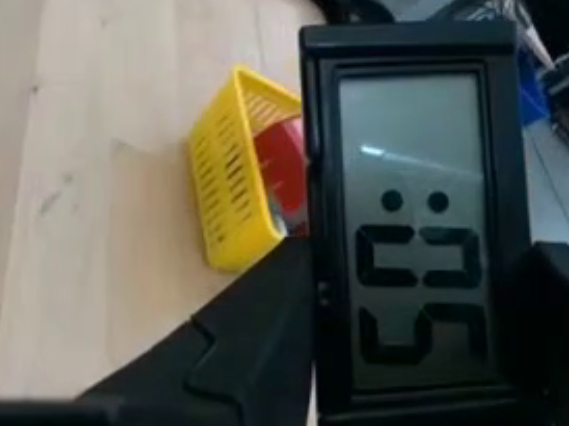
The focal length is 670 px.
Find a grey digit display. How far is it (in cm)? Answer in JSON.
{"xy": [414, 148], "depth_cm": 10.3}
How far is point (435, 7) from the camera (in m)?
3.370
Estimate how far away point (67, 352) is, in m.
0.269
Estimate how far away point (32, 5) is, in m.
0.354
